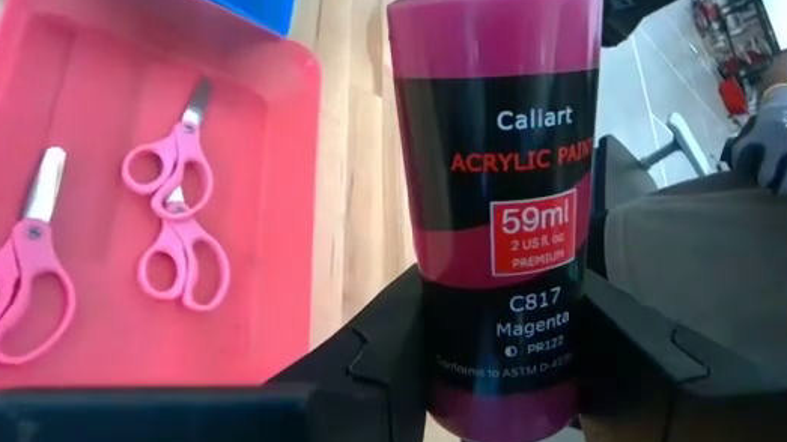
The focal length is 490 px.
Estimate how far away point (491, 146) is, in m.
0.068
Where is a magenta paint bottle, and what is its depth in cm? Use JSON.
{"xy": [497, 26], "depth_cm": 6.4}
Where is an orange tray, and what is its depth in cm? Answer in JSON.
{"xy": [109, 41], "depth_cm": 34.1}
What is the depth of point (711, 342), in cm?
6.9
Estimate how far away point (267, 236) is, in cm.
38.5
